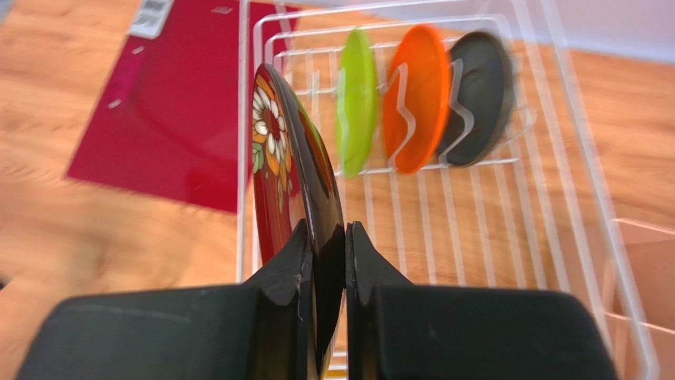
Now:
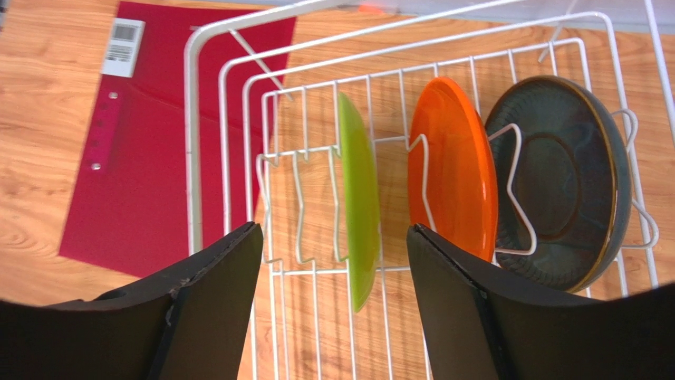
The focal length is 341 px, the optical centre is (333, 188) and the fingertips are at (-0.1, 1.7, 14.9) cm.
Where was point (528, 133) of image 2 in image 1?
[466, 70]
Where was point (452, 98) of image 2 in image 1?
[426, 39]
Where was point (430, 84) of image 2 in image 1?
[410, 31]
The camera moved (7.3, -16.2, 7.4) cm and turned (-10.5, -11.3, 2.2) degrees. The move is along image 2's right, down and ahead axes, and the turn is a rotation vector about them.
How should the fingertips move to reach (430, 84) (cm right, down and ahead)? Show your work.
In image 1: (410, 31)
Lens distortion: small
Corrected for the turn = (410, 31) rotated by (10.5, 11.3, -2.2) degrees = (490, -73)
Shift in y = -73 - 84 = -157 px
Pixels from centre = -73 - 188 = -261 px
Depth = (focal length * move down - pixels from centre * move ahead) / shift = (341 * (-16.2) - (-261) * 7.4) / (-157) = (-5524.2 - (-1931.4)) / (-157) = -3592.8 / (-157) = 22.9 cm
Right of the camera = (x - centre x) * depth / focal length = (430 - 333) * 22.9 / 341 = 6.5 cm
Down from the camera = (y - centre y) * depth / focal length = (84 - 188) * 22.9 / 341 = -7.0 cm
From the fingertips = (right, down, depth) - fingertips = (6.5, -7.0, 22.9) - (-0.1, 1.7, 14.9) = (6.6, -8.7, 8.0) cm
Between the fingers? no
